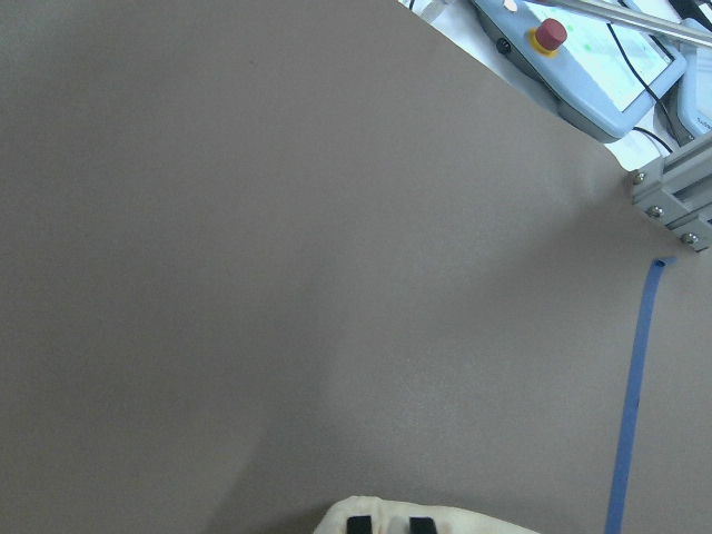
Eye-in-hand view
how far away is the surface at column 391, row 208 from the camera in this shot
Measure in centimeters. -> 27.5
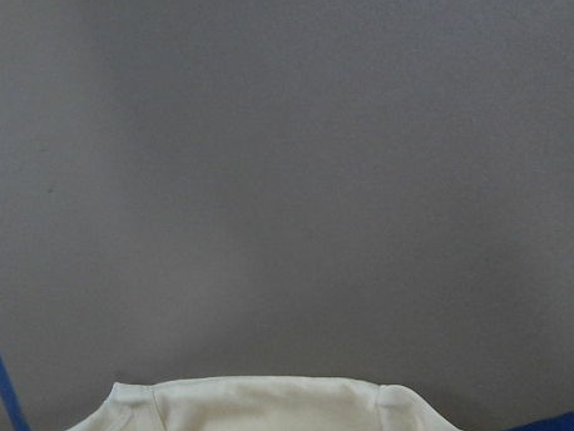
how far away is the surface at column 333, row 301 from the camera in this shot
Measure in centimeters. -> 26.5
